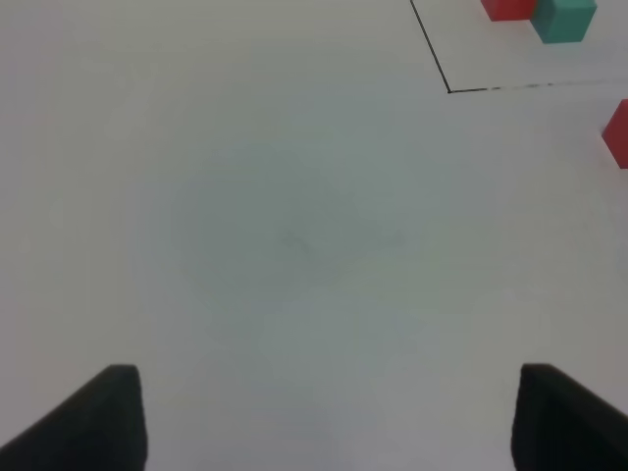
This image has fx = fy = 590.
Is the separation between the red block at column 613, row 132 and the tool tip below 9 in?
no

